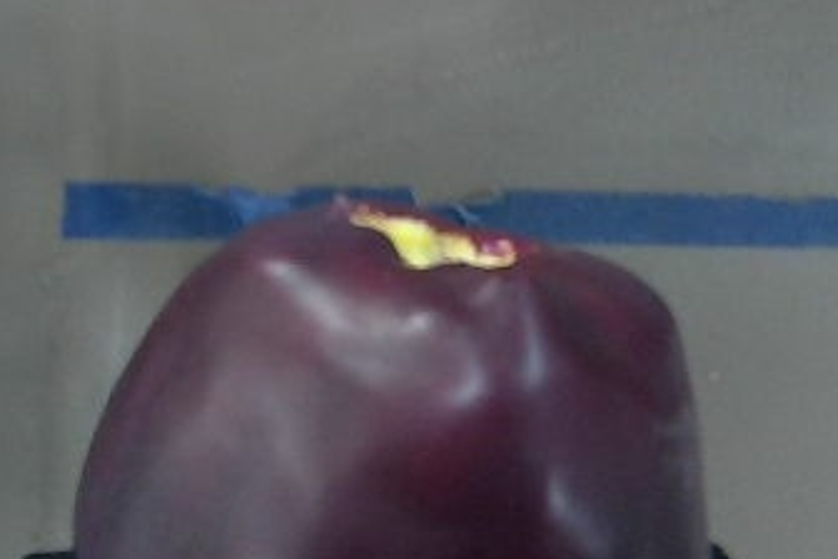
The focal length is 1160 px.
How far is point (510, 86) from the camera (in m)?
0.199
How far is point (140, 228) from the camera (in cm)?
19.4
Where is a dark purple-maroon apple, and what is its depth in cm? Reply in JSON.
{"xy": [395, 522], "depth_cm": 13.0}
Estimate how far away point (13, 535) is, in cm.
20.3
